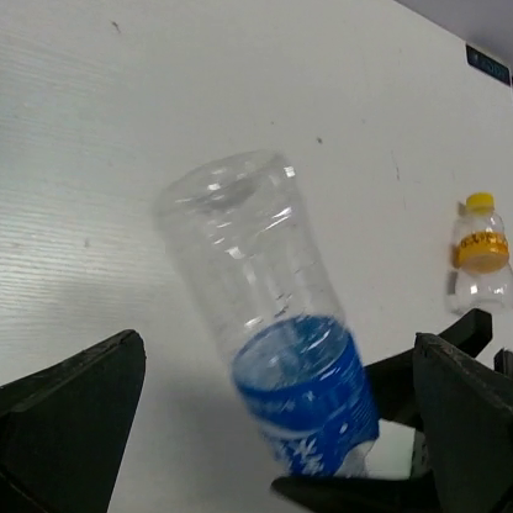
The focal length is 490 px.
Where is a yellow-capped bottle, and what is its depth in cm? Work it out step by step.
Location: (485, 284)
Opposite edges: (455, 253), (508, 251)
Size in the image = sqrt((508 - 455)**2 + (253 - 251)**2) = 53 px
True size ~ 5.8 cm
Depth = focal length * true size / size in the image = 490 * 5.8 / 53 = 53.6 cm
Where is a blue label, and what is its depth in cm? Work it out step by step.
Location: (316, 418)
Opposite edges: (260, 424), (363, 369)
Size in the image = sqrt((363 - 260)**2 + (424 - 369)**2) = 117 px
True size ~ 5.8 cm
Depth = focal length * true size / size in the image = 490 * 5.8 / 117 = 24.3 cm
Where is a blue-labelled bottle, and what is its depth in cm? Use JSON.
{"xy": [233, 222], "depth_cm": 41.3}
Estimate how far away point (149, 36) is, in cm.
39.3
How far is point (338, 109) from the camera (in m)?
0.506
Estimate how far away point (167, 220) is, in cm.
37.9
